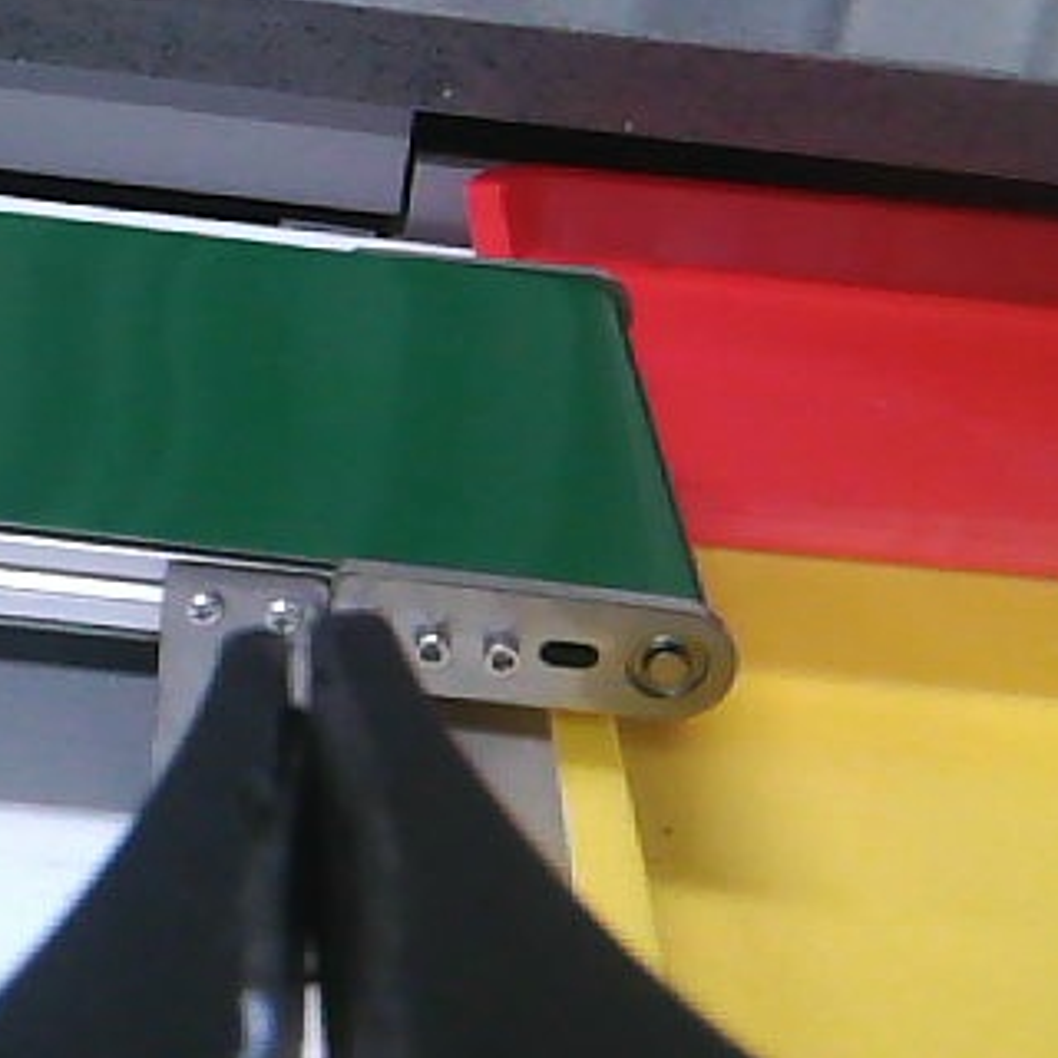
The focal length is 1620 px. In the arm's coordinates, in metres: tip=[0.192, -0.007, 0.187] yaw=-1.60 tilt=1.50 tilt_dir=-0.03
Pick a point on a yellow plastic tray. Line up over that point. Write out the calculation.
Yellow plastic tray: at (1000, 857)
Spot straight below the gripper: below the picture
Error right in the picture ~ 0.164 m
Error up in the picture ~ 0.187 m
Picture right, in the arm's axes = (cos(yaw), sin(yaw)) = (cos(-1.60), sin(-1.60)) = (-0.029, -1.000)
Picture up, in the arm's axes = (-sin(yaw), cos(yaw)) = (1.000, -0.029)
Move = error right * picture right + error up * picture up = 0.164 * (-0.029, -1.000) + 0.187 * (1.000, -0.029) = (0.182, -0.169) m
New position = tip + move = (0.192, -0.007) + (0.182, -0.169) = (0.374, -0.176) m
Distance to move = sqrt(0.182**2 + (-0.169)**2) = 0.248 m
Lined up already (within 0.02 m)? 0.248 >= 0.02, so no
